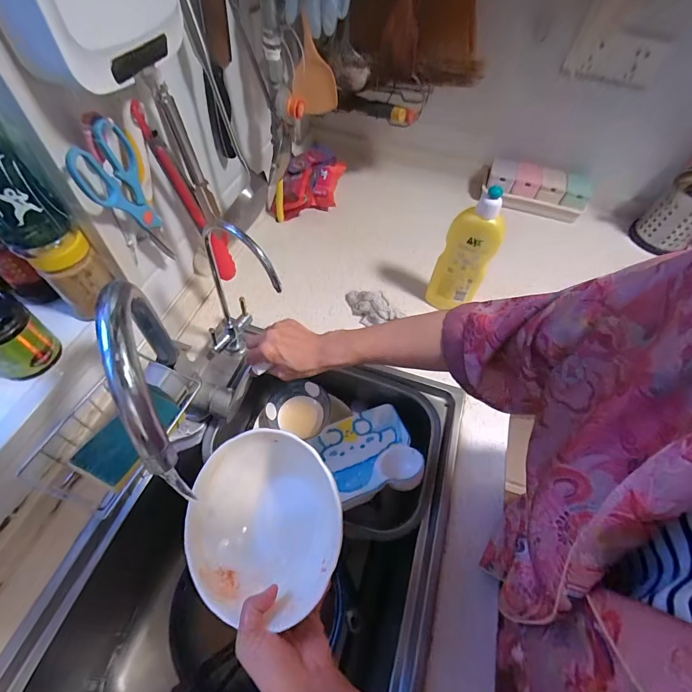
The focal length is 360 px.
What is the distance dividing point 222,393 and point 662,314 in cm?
48.6

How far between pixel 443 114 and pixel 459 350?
83.5 cm

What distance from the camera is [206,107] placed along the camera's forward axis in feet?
1.829

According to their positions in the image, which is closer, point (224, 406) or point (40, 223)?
point (40, 223)

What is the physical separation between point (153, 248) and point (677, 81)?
1.084 metres

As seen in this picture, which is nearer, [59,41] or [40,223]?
[59,41]

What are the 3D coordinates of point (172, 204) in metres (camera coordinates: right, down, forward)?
(-0.268, -0.218, 0.560)

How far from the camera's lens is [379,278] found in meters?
0.747

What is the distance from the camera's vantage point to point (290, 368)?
1.541ft

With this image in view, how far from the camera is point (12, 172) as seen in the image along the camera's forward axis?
355 mm

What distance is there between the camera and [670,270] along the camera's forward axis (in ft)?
0.819

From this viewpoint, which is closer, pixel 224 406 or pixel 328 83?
pixel 224 406

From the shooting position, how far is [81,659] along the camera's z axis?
483mm

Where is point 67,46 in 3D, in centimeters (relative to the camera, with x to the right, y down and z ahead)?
(-22.5, -24.2, 29.3)

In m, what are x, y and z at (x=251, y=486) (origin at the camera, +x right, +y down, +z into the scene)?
(-0.107, 0.160, 0.413)

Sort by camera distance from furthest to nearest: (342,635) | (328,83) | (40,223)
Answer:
(328,83)
(342,635)
(40,223)

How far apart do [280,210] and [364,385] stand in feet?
1.494

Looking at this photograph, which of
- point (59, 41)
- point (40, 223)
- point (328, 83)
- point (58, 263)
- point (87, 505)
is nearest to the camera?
point (59, 41)

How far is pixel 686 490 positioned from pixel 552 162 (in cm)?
94.0

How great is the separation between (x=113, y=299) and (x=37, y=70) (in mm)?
225

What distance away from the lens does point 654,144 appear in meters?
0.860

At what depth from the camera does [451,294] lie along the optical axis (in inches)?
26.51

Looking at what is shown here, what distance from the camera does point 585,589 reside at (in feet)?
0.752
